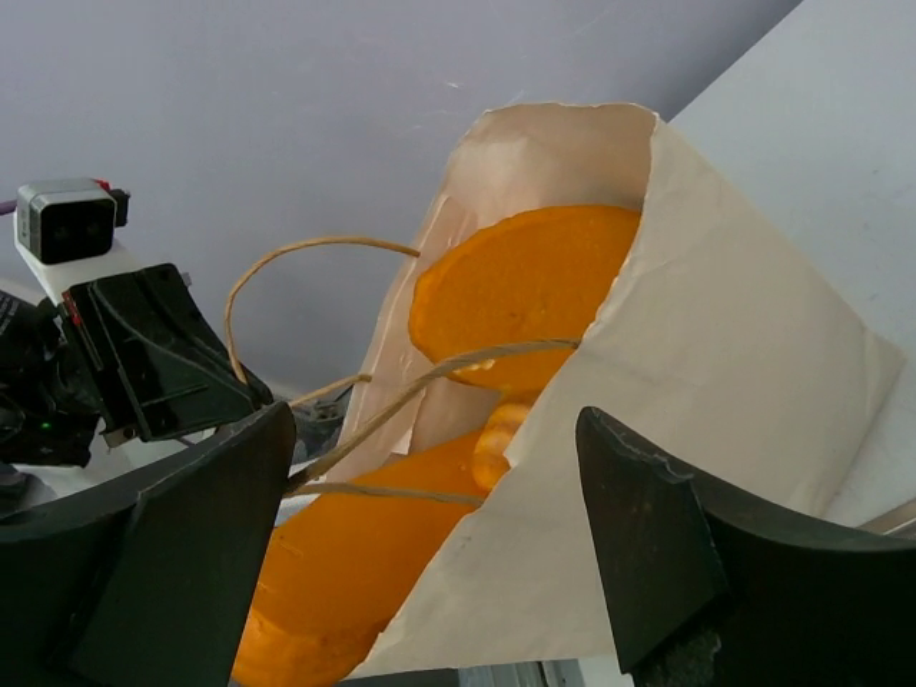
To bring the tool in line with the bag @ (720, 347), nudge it right.
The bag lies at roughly 22.6 centimeters from the camera.
